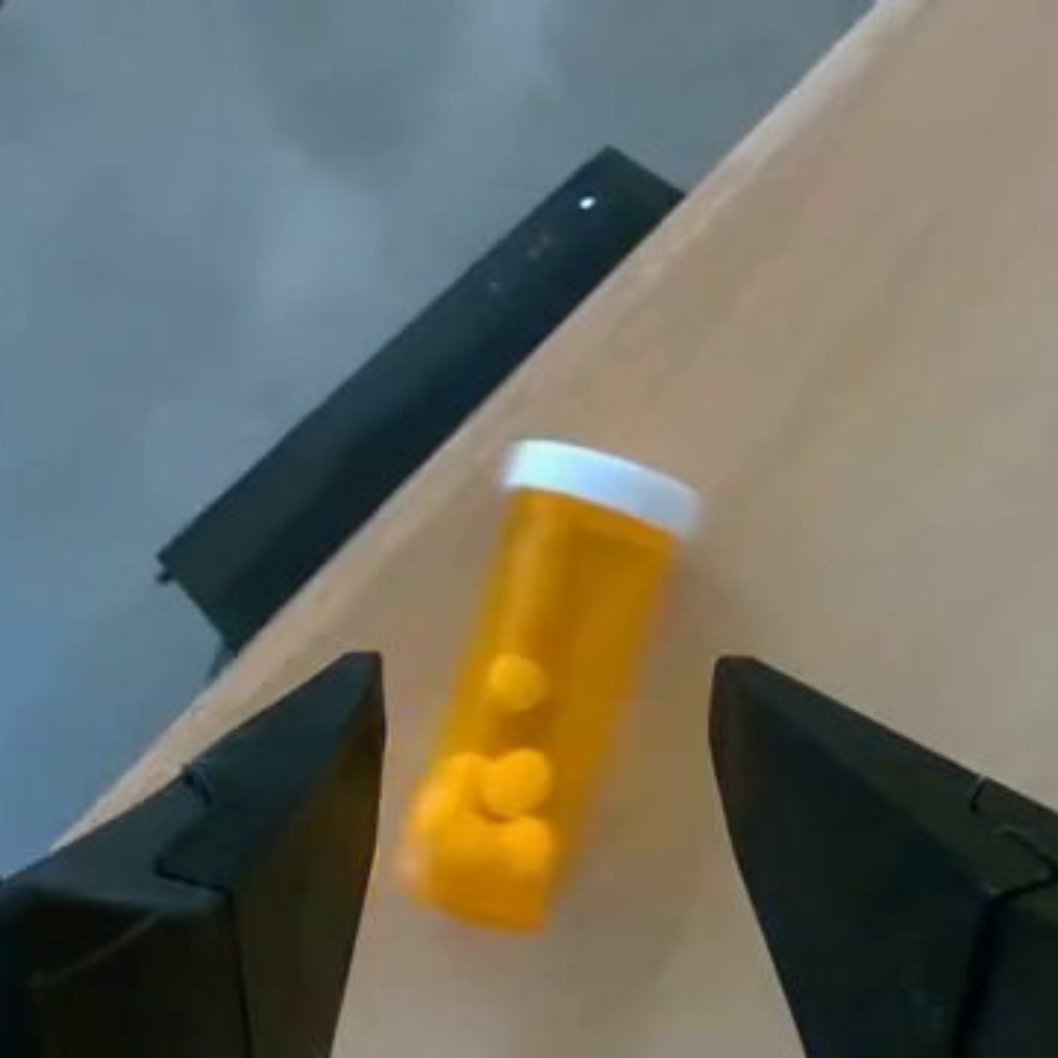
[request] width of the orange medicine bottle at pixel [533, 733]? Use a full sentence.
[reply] Measured across, the orange medicine bottle at pixel [533, 733] comes to 2.4 centimetres.
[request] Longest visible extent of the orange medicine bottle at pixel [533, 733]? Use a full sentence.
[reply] The overall length of the orange medicine bottle at pixel [533, 733] works out to 6.8 centimetres.
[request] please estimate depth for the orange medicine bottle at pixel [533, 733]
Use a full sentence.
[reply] The picture puts the orange medicine bottle at pixel [533, 733] at a depth of 13.3 centimetres.
